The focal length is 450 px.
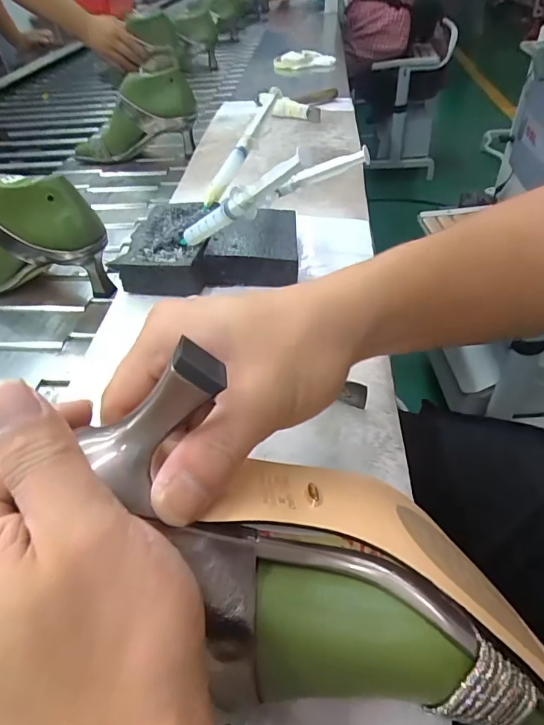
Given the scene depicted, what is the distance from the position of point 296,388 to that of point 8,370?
0.383 meters

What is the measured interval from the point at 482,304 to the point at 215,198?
0.322 m

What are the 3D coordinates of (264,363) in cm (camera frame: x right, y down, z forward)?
(-0.3, 0.0, 18.6)

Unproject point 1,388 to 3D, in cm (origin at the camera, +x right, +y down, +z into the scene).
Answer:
(-9.0, 0.9, 14.9)

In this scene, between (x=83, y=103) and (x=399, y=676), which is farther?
(x=83, y=103)

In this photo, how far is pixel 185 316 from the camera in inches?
7.60

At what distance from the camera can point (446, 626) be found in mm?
164

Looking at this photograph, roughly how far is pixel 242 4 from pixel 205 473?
2572 mm

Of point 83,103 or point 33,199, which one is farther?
point 83,103

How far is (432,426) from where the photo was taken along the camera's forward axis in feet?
1.435

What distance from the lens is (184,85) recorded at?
747 mm

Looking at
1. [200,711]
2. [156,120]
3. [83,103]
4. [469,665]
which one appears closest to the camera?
[200,711]

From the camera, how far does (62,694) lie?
0.113m

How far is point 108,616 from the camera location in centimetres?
12.1

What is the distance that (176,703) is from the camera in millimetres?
122

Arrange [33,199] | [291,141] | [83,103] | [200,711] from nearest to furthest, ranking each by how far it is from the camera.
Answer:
[200,711] → [33,199] → [291,141] → [83,103]

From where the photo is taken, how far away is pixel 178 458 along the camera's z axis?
163 millimetres

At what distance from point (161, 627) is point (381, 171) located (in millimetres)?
2344

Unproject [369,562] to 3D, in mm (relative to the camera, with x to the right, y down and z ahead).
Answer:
(39, 80, 178)

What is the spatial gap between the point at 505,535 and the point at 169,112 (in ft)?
2.678

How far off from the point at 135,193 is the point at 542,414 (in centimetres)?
100.5

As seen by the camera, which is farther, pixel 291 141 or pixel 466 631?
pixel 291 141

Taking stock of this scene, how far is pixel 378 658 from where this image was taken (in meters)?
0.171
